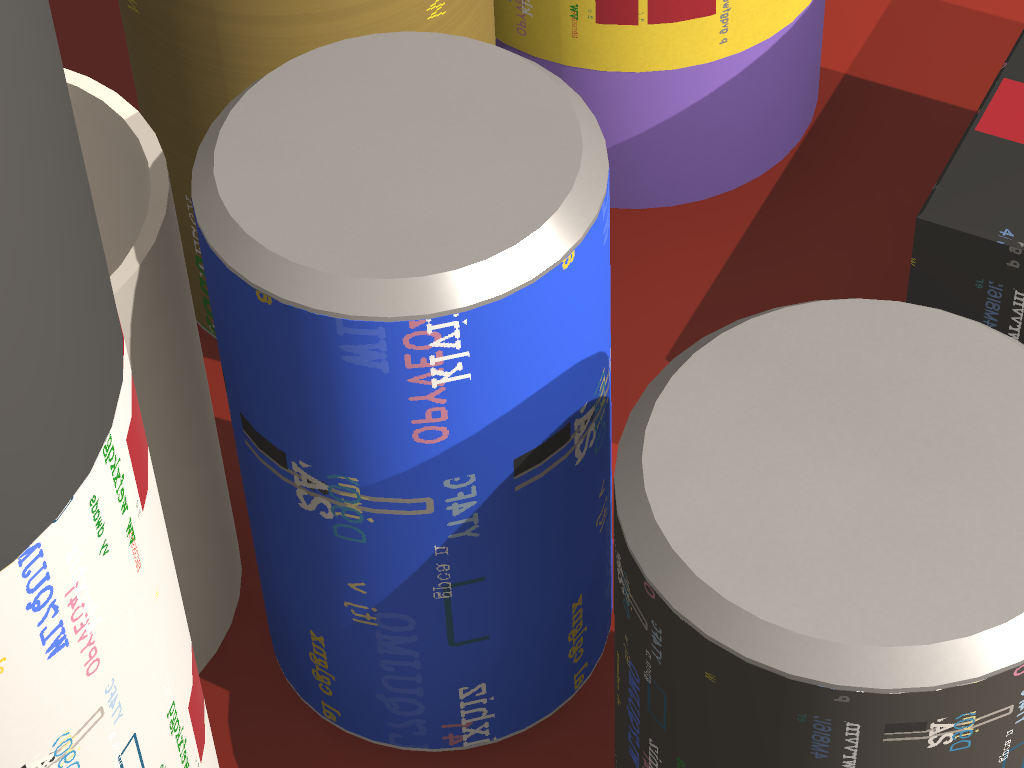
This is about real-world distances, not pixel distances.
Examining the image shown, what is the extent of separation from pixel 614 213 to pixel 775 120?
4.2 centimetres

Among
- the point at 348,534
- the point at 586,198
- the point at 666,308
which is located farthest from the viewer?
the point at 666,308

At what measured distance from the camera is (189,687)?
34.5cm

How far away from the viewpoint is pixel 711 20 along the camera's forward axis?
19.97 inches

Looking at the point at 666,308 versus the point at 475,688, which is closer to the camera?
the point at 475,688

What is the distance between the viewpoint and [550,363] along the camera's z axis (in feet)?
1.24

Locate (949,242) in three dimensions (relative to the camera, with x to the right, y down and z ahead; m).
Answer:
(0.077, -0.025, 0.426)

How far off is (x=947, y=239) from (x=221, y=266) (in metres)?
0.13

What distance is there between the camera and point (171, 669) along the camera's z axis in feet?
1.09

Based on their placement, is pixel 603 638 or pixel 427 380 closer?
pixel 427 380

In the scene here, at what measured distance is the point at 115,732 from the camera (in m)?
0.32

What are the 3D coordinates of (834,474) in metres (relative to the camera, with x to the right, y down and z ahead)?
(0.046, 0.013, 0.344)

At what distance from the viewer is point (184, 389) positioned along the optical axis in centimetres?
41.8

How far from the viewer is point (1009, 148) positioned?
0.44 meters

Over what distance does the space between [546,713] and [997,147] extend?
132mm

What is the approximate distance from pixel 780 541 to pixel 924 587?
0.069ft

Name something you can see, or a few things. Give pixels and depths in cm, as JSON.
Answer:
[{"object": "can", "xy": [418, 379], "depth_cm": 36.8}]

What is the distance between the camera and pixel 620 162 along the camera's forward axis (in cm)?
53.4
